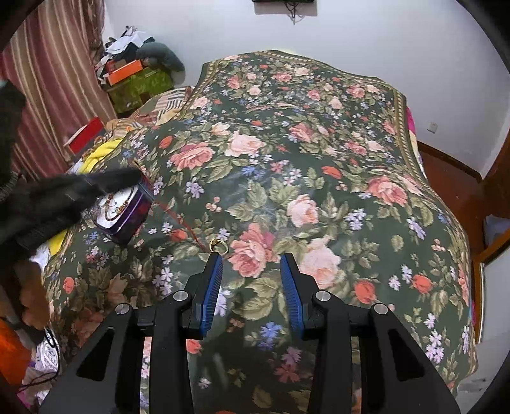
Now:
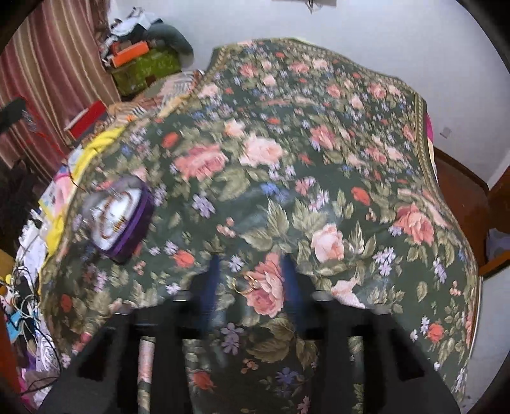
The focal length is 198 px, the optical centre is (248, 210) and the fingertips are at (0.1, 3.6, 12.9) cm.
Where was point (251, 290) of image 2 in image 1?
[236, 257]
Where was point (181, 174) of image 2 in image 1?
[176, 166]
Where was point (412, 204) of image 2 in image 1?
[383, 176]
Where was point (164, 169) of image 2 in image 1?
[161, 165]
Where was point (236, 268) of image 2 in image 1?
[224, 239]
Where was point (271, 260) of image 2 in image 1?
[253, 229]
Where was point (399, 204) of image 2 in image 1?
[371, 177]
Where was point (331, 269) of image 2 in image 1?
[308, 232]
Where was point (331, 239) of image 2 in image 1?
[305, 207]
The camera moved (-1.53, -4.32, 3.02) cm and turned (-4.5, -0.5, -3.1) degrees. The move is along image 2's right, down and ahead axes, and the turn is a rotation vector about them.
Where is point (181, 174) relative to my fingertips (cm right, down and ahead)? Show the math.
In image 1: (176, 166)
Lens distortion: too large to triangulate
Depth by eye ≈ 21.8 cm
Right of the camera ≈ -7.8 cm
Down from the camera ≈ -4.2 cm
From the fingertips = (right, down, depth) - fingertips = (-7.8, -4.2, 21.8) - (0.1, 3.6, 12.9) = (-7.9, -7.8, 8.9) cm
Would the fingertips close on that exact spot? no
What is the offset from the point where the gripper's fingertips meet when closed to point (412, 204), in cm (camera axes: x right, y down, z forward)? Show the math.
In image 1: (383, 176)
Lens distortion: too large to triangulate
Depth by eye ≈ 17.1 cm
Right of the camera ≈ 19.1 cm
Down from the camera ≈ -0.7 cm
From the fingertips = (right, down, depth) - fingertips = (19.1, -0.7, 17.1) - (0.1, 3.6, 12.9) = (19.0, -4.3, 4.2) cm
Would the fingertips close on that exact spot? no
